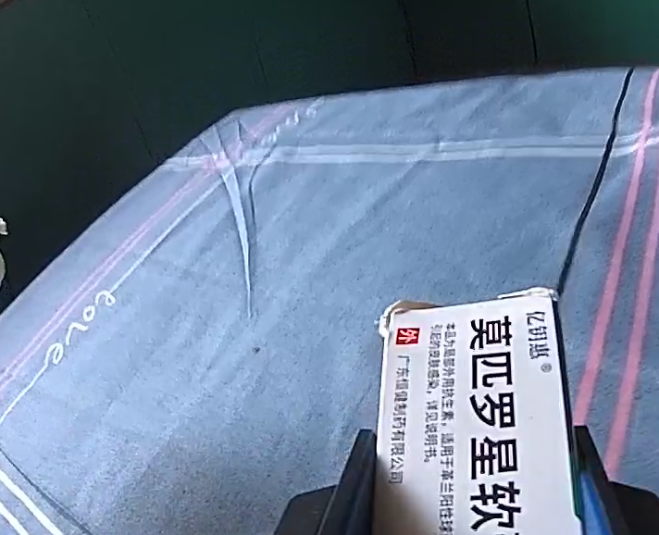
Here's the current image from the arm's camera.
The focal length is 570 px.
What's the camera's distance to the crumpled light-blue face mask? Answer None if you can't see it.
None
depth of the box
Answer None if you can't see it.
90 mm.
